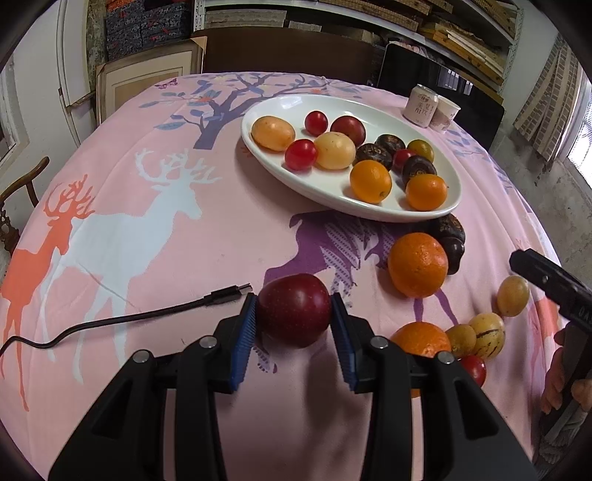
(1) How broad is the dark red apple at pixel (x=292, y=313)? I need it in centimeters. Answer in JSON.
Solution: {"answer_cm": 4}
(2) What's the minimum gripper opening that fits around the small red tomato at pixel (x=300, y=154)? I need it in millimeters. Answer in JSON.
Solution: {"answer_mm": 30}
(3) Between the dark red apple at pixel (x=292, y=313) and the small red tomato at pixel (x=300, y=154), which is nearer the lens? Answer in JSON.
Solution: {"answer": "dark red apple"}
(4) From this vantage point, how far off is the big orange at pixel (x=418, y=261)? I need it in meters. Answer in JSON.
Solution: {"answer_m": 0.13}
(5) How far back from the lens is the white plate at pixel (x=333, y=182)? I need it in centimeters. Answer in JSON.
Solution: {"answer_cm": 20}
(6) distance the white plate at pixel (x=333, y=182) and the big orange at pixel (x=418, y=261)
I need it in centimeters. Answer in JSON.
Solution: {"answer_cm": 11}
